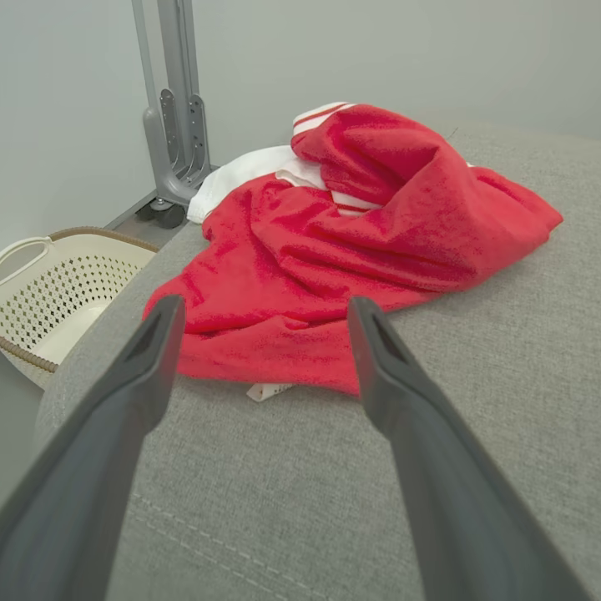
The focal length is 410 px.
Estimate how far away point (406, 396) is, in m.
0.075
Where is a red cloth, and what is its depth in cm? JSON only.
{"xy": [295, 257], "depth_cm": 22.7}
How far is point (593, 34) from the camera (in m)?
0.556
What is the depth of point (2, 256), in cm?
60.0
